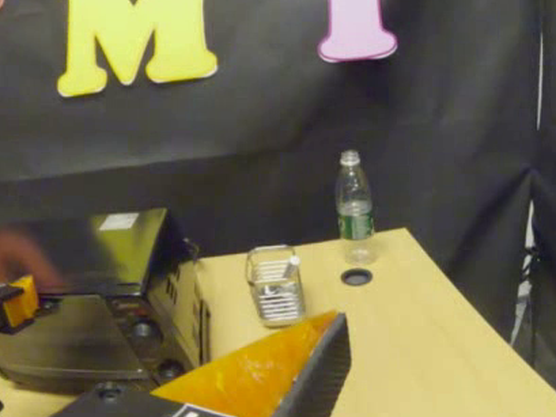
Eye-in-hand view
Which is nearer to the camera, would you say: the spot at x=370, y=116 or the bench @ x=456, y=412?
The bench @ x=456, y=412.
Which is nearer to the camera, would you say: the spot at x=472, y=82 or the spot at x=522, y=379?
The spot at x=522, y=379.
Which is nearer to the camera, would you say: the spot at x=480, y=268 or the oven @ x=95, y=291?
The oven @ x=95, y=291.
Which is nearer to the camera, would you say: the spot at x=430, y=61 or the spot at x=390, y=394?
The spot at x=390, y=394.
